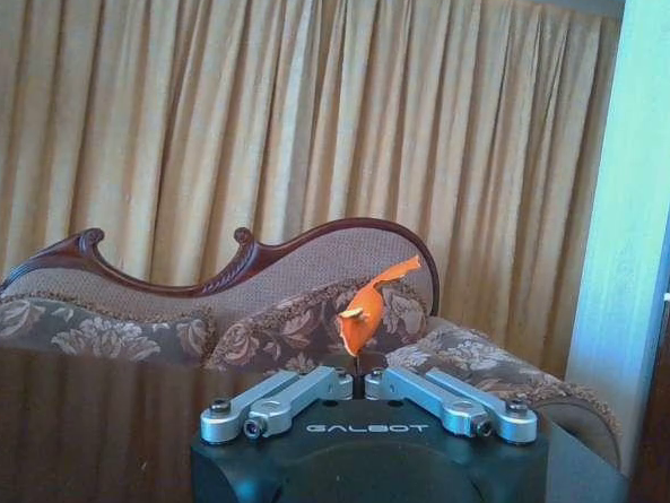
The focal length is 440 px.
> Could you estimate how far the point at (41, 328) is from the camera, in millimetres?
Close to 1359 mm.
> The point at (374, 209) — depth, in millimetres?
Somewhere near 2333 mm.
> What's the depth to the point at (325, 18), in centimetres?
Somewhere near 225.7 cm.
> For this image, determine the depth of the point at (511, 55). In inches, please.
The depth is 94.1 in.
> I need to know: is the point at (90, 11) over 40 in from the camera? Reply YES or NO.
YES
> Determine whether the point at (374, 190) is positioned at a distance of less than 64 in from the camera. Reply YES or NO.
NO
